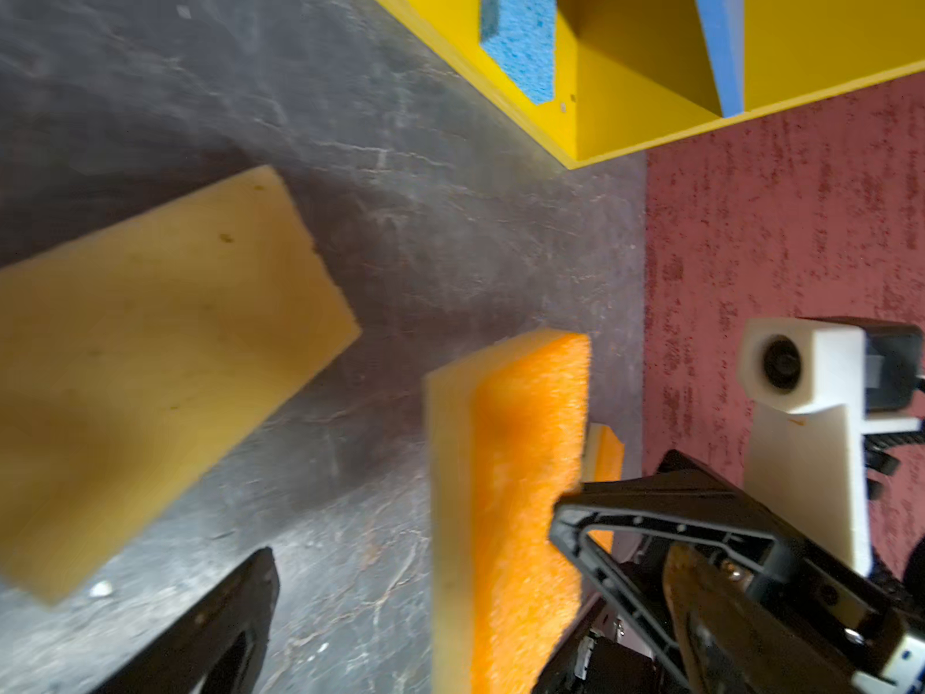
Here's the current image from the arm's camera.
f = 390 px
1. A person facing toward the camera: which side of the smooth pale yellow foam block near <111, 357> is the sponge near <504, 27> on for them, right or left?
Left.
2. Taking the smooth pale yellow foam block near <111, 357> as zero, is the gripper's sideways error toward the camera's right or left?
Right.
